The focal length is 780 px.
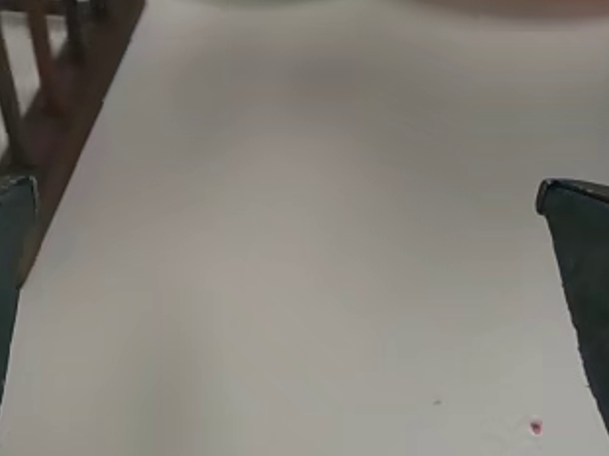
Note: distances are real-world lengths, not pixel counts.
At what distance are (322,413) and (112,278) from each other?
88mm

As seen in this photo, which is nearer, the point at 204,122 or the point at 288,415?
the point at 288,415

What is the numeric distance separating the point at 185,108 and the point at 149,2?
0.300ft

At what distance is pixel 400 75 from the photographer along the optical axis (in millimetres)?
369

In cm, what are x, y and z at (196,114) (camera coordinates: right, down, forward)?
(-4.9, -5.1, 34.1)

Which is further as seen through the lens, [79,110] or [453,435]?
[79,110]

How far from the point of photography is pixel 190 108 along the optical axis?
0.344 metres

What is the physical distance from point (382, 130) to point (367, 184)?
0.036m

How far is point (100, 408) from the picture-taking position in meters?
0.242

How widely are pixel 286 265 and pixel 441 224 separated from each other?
0.212 ft

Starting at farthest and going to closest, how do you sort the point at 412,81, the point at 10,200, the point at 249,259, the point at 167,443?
the point at 412,81, the point at 249,259, the point at 167,443, the point at 10,200

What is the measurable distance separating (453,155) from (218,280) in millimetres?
120

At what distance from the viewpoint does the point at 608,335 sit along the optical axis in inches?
3.68

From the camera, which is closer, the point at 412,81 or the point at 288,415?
the point at 288,415

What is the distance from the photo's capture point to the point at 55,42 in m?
0.367

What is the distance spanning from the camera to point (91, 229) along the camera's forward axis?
0.291 meters

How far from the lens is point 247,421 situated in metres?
0.243

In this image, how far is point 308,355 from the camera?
0.261m

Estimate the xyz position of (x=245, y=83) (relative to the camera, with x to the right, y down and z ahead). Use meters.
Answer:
(-0.028, -0.068, 0.359)

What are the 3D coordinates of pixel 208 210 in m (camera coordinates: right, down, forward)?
(-0.038, -0.007, 0.303)

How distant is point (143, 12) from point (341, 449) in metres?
0.254

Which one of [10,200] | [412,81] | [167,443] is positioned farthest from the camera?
[412,81]

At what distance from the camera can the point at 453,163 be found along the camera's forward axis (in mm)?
331
